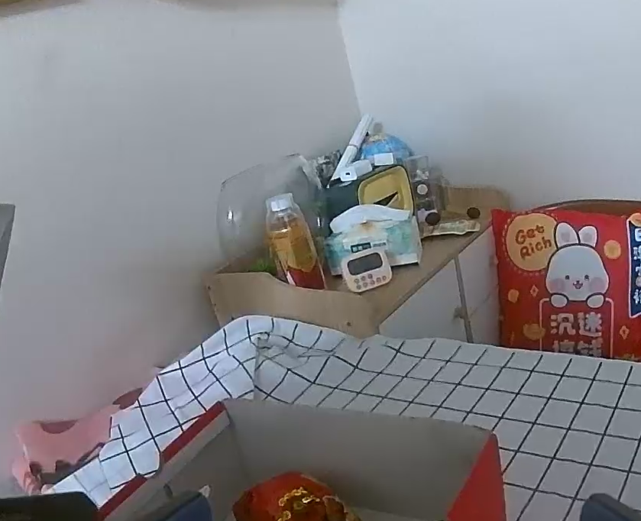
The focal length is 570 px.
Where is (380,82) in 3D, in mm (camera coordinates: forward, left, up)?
(1313, -132, 430)

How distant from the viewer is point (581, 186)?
3.676 ft

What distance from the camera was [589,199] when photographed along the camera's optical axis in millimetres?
1094

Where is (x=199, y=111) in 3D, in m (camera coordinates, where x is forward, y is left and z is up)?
(0.997, 0.221, 0.275)

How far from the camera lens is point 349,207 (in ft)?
3.515

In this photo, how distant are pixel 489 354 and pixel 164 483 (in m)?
0.423

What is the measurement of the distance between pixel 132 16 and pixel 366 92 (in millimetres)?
633

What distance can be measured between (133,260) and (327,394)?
0.404 m

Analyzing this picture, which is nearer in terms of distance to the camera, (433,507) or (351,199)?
(433,507)

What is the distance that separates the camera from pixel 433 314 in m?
0.952

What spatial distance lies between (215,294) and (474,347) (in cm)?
47.0

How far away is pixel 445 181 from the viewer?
1311mm

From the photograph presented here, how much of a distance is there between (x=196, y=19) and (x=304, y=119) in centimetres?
33.8

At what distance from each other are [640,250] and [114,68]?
3.293 feet

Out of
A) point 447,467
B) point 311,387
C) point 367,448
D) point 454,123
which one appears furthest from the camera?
point 454,123

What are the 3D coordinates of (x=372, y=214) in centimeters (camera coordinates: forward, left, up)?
(100.2, -9.0, 8.2)

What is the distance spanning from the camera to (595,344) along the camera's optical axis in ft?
3.351

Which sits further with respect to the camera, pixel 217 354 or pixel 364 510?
pixel 217 354

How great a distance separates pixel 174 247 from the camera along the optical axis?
3.123 feet

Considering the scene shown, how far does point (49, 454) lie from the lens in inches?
26.64

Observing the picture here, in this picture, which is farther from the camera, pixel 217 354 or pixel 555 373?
pixel 217 354

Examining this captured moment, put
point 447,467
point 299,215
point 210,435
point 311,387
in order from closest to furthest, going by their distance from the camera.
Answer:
point 447,467 < point 210,435 < point 311,387 < point 299,215

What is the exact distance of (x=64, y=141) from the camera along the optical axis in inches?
31.36
